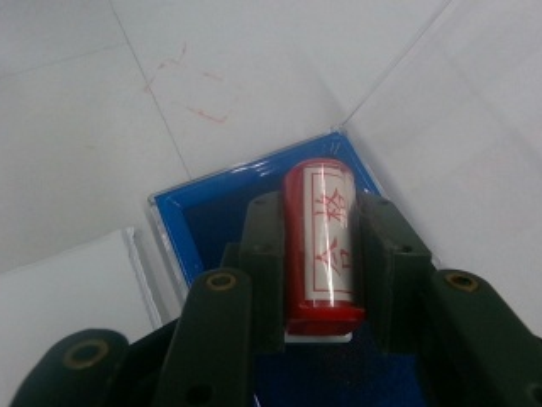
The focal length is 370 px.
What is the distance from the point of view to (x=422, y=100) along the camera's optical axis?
174 millimetres

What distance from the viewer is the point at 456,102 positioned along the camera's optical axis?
0.172 m

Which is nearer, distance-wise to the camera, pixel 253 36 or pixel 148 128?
pixel 148 128

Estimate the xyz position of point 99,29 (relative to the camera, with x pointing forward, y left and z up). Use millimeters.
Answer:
(192, 88, 90)

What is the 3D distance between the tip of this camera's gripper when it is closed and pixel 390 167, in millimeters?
79

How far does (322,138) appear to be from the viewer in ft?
0.509

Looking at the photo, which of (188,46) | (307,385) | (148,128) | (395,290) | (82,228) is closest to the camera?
(395,290)

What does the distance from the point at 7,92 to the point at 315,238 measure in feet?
0.554

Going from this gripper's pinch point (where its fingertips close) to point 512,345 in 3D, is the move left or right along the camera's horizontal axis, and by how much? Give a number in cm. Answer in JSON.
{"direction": "right", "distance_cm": 2.2}

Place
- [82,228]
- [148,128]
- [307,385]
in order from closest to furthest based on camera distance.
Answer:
[307,385] → [82,228] → [148,128]

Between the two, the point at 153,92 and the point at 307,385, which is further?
the point at 153,92

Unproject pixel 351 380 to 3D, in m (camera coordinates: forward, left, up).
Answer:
(0.121, -0.027, -0.059)

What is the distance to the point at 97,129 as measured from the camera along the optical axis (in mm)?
169

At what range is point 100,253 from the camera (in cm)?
14.3

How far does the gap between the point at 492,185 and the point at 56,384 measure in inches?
7.27

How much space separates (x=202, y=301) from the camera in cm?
6.5

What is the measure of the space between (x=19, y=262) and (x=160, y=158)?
67 mm

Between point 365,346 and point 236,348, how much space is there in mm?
85

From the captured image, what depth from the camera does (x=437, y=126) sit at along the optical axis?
18.1 cm

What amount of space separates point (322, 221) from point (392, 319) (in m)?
0.027

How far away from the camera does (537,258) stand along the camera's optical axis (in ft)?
0.524

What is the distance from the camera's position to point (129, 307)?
0.136 meters

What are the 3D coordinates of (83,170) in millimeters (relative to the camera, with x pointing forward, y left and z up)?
(161, 80, 14)

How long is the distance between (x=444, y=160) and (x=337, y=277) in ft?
0.403

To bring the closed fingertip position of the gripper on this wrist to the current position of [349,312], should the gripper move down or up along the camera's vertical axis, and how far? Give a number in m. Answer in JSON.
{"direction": "down", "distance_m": 0.017}

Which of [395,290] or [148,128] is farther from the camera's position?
[148,128]

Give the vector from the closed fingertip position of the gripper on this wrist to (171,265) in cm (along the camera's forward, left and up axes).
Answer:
(3.5, 5.2, -1.8)
